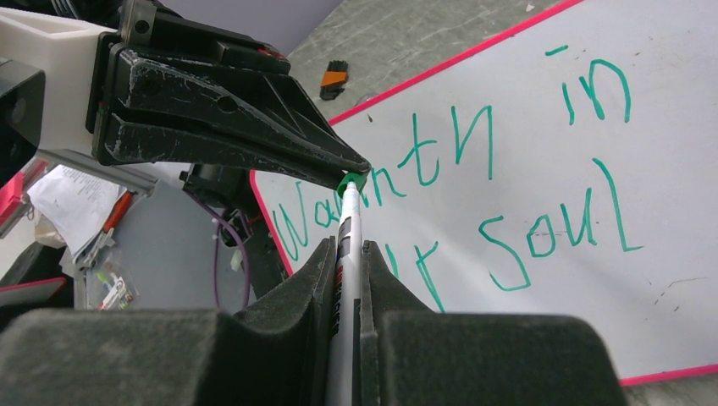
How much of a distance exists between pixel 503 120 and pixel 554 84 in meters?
0.044

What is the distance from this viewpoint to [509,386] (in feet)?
0.102

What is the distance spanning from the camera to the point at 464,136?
0.997ft

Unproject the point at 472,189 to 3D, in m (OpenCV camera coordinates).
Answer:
(0.090, -0.010, 0.308)

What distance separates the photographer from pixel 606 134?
0.890ft

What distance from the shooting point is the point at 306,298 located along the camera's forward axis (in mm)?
86

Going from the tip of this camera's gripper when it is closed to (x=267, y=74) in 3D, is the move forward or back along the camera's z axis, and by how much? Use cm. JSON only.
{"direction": "forward", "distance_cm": 6.1}

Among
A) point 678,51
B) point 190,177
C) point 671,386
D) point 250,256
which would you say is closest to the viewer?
point 678,51

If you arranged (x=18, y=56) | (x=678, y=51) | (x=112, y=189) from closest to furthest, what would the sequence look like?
(x=18, y=56) < (x=678, y=51) < (x=112, y=189)

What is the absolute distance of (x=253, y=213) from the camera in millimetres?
584

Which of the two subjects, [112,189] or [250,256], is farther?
[112,189]

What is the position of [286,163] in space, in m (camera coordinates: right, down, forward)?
(-0.042, -0.020, 0.197)

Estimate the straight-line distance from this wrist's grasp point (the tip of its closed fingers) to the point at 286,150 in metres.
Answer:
0.074

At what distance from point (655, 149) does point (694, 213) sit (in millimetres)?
54

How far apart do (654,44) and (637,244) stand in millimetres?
144

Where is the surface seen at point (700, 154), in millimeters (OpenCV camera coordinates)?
(235, -33, 255)

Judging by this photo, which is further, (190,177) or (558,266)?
(190,177)

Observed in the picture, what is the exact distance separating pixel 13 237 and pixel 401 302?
146.9 centimetres

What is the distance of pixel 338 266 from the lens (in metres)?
0.115

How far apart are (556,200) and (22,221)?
1.439 meters

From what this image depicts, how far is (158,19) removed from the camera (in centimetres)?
16.6

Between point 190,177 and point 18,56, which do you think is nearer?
point 18,56

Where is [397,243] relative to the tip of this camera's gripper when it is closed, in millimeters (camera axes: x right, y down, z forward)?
(35, 20, 188)

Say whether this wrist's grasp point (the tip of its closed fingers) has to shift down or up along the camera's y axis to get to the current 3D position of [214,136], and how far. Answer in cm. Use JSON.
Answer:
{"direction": "up", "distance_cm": 5.1}

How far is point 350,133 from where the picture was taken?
0.335 metres

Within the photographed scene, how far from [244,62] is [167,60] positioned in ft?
0.143

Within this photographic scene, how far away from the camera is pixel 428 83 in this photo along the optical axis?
306 mm
